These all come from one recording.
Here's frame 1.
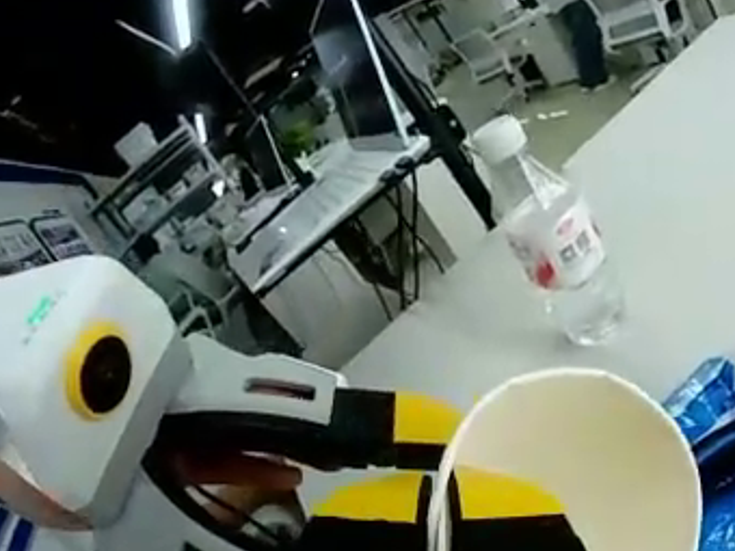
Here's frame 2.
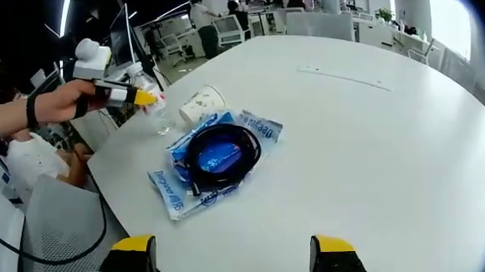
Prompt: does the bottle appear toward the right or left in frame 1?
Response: right

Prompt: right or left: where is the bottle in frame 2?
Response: left

